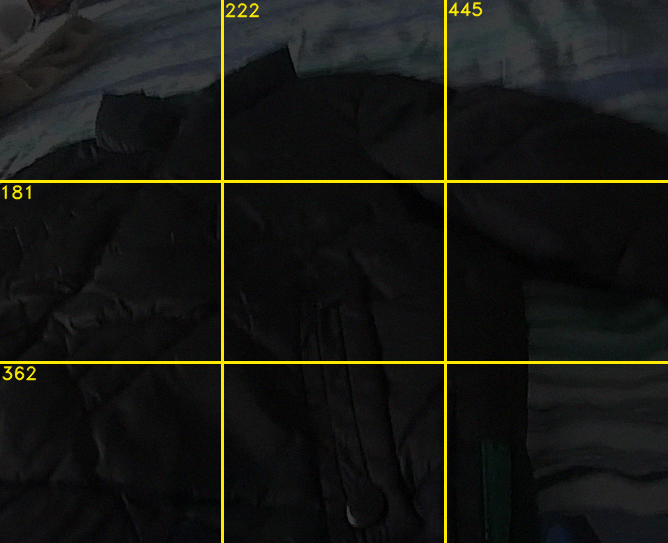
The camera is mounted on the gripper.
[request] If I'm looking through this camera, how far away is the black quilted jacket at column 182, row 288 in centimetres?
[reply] 30 centimeters
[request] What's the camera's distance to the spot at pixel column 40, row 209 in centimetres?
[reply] 48 centimeters
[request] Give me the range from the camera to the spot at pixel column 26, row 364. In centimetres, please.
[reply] 29 centimeters
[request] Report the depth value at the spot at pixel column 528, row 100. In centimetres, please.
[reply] 40 centimeters
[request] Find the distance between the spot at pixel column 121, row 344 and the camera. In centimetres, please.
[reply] 28 centimeters
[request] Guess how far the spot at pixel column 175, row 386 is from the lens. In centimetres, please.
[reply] 25 centimeters
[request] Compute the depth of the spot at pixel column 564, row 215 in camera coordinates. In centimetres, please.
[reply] 30 centimeters
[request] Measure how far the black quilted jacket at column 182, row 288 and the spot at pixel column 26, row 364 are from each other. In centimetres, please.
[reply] 9 centimeters
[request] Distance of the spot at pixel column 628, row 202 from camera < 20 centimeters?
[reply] no
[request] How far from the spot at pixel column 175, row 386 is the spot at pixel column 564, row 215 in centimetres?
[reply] 21 centimeters
